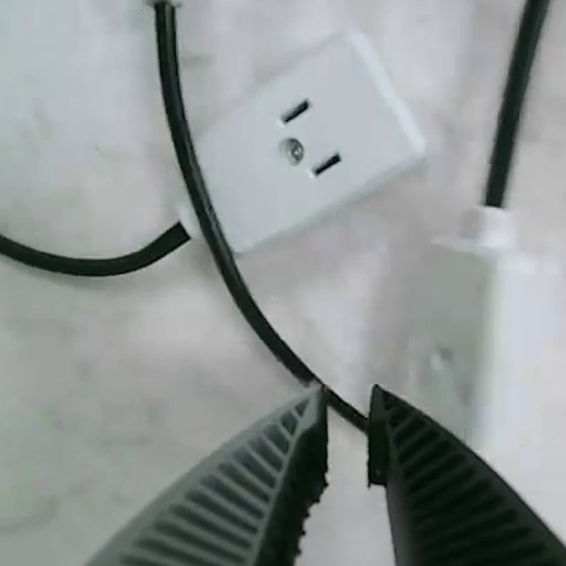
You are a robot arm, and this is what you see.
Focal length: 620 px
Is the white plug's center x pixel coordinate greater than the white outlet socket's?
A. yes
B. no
A
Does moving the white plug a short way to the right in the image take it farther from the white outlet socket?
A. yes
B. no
A
